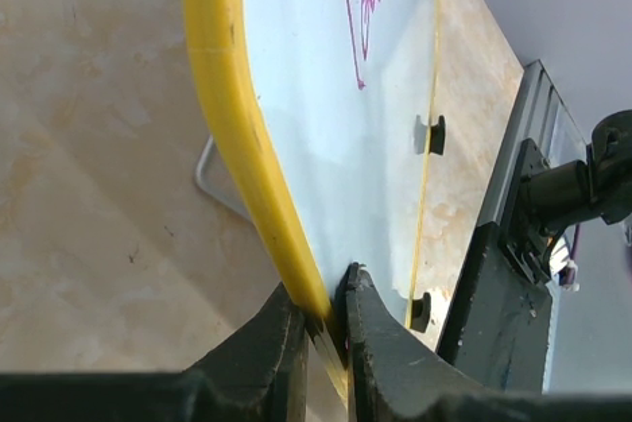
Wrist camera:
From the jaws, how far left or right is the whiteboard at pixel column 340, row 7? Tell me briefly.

About 3 millimeters right.

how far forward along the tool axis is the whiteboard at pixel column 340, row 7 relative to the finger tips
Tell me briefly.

About 26 millimeters along the axis.

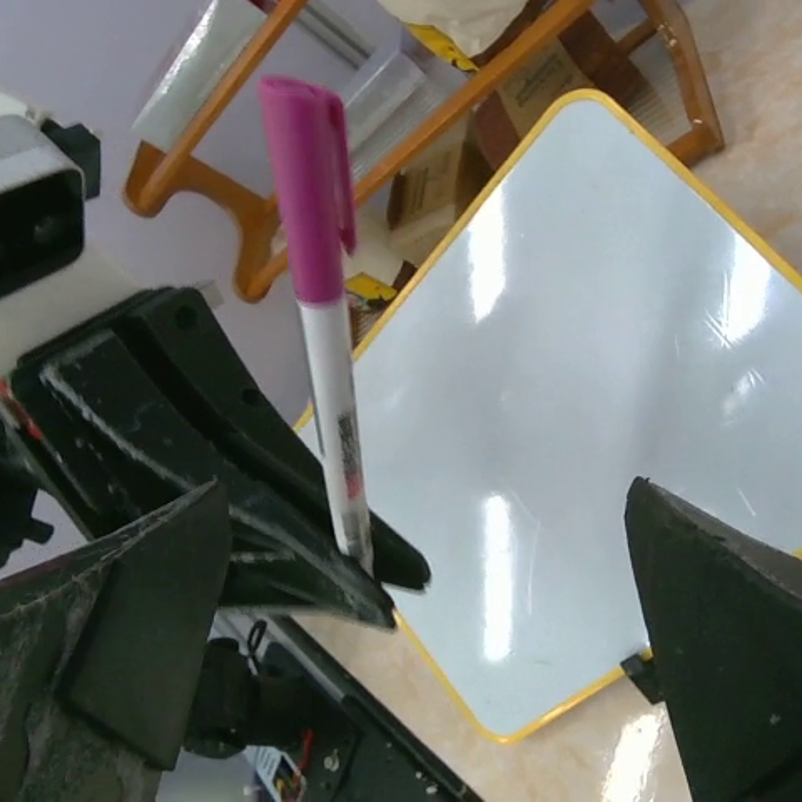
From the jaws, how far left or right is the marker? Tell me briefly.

About 19 millimeters left.

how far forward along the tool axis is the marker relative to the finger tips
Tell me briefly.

About 22 millimeters along the axis.

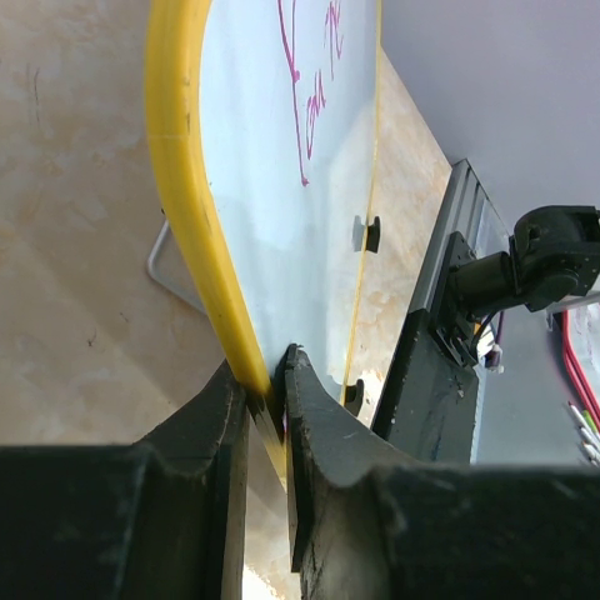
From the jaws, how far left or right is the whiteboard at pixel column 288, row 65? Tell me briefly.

About 5 millimeters right.

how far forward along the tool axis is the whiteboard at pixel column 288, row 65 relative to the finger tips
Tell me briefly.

About 37 millimeters along the axis.

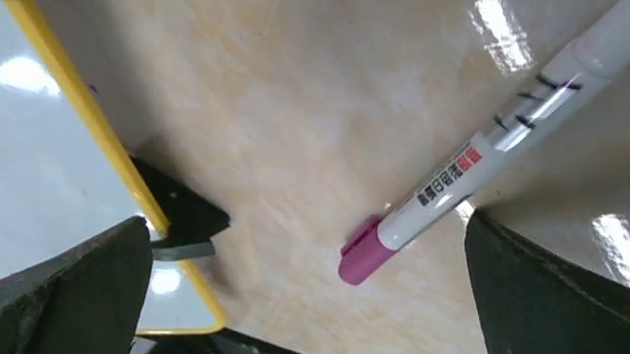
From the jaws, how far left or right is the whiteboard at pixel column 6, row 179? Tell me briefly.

About 133 millimeters left.

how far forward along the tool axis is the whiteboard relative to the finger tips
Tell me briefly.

About 55 millimeters along the axis.

